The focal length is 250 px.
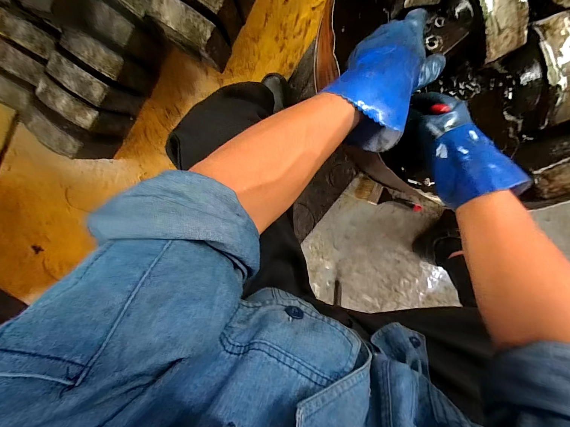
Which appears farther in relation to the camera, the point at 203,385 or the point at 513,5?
the point at 513,5

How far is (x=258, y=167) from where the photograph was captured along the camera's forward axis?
213mm

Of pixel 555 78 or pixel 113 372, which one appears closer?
pixel 113 372

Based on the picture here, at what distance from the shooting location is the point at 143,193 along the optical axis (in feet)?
0.565

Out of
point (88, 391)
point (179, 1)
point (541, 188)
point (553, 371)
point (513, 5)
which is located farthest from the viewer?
point (179, 1)

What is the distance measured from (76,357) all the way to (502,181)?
421 millimetres

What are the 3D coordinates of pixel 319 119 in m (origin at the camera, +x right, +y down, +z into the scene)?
(0.034, -0.094, 0.247)

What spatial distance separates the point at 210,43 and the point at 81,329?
2.270ft

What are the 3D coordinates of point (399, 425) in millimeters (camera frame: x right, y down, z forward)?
(85, 157, 184)

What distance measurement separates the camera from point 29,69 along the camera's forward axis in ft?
2.085

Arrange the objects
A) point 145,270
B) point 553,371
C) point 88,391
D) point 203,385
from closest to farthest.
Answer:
point 88,391, point 145,270, point 203,385, point 553,371

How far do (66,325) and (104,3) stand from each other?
781mm

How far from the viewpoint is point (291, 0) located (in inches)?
28.31

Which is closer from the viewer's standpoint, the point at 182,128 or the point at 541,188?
the point at 182,128

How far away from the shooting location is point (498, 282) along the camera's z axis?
0.900 ft

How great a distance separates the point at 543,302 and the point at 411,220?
0.591 metres

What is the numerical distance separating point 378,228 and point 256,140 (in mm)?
694

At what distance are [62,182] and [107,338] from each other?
98.2 centimetres

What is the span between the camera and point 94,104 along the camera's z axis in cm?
63.7

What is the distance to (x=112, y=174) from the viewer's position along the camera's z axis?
2.759 ft

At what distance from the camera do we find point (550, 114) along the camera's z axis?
1.281 feet

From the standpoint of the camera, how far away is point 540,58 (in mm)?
372

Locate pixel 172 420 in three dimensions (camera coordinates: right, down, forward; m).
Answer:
(-0.063, 0.116, 0.139)
